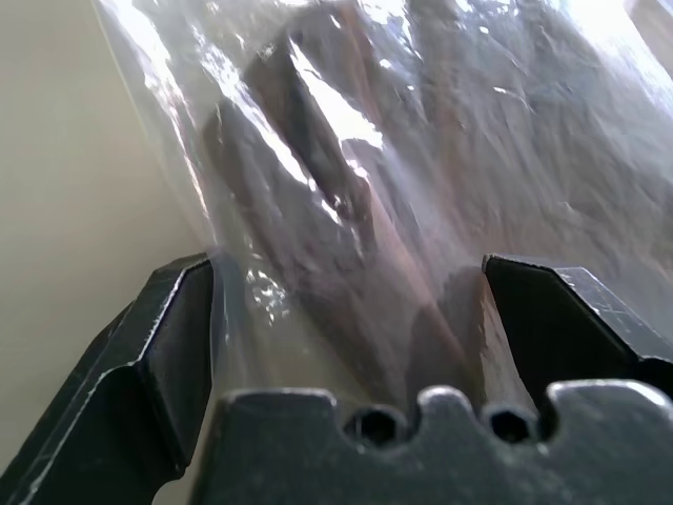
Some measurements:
### Depth to the spot at 339,182, please.
Estimated at 10.3 centimeters.

### From where this photo was taken, how far away is the spot at 363,360?
Its depth is about 9.5 centimeters.

### Range to the spot at 205,396?
8.1 centimeters.

### Can you tell how far the spot at 185,68 is from the camera?
Depth: 11.2 centimeters.

### Need depth of the spot at 243,293 from the camera.
Around 9.7 centimeters.

